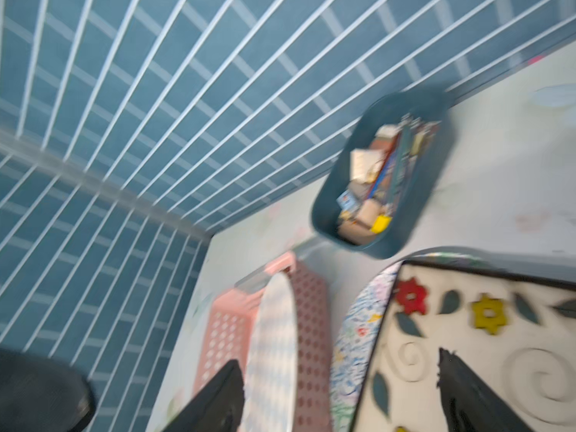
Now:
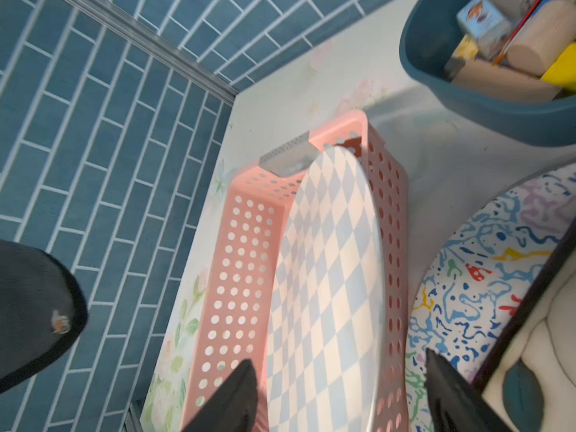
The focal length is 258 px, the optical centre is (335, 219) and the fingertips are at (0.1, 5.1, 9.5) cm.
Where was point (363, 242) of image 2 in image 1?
[291, 322]
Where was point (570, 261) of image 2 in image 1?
[388, 313]
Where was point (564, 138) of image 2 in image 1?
[385, 255]
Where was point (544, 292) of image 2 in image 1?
[380, 331]
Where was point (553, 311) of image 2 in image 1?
[386, 340]
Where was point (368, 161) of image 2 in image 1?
[296, 279]
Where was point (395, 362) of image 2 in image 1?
[321, 397]
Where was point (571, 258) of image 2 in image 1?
[388, 312]
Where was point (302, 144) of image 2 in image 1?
[261, 272]
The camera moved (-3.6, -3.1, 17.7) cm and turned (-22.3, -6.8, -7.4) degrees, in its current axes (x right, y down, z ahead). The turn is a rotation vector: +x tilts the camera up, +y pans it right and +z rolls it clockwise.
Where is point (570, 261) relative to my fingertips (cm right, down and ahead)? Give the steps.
Match in image 1: (388, 313)
Lens distortion: small
With the camera's turn undone = (388, 313) rotated by (22.3, 6.8, 7.4) degrees = (411, 218)
Disparity in x = 411 - 570 = -159 px
Pixels from centre = 411 - 335 = 76 px
Depth = (focal length * move right - pixels from centre * move ahead) / disparity = (258 * (-3.6) - 76 * 17.7) / (-159) = (-928.8 - 1345.2) / (-159) = -2274 / (-159) = 14.3 cm
Right of the camera: about 13.0 cm
Down from the camera: about 2.1 cm
From the fingertips = (right, down, depth) - fingertips = (13.0, 2.1, 14.3) - (0.1, 5.1, 9.5) = (12.9, -3.0, 4.8) cm
Between the fingers? no
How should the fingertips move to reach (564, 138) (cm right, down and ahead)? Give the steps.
Match in image 1: (385, 255)
Lens distortion: small
With the camera's turn undone = (385, 255) rotated by (22.3, 6.8, 7.4) degrees = (421, 161)
Disparity in x = 421 - 564 = -143 px
Pixels from centre = 421 - 335 = 86 px
Depth = (focal length * move right - pixels from centre * move ahead) / disparity = (258 * (-3.6) - 86 * 17.7) / (-143) = (-928.8 - 1522.2) / (-143) = -2451 / (-143) = 17.1 cm
Right of the camera: about 15.2 cm
Down from the camera: about -5.1 cm
From the fingertips = (right, down, depth) - fingertips = (15.2, -5.1, 17.1) - (0.1, 5.1, 9.5) = (15.1, -10.2, 7.6) cm
Between the fingers? no
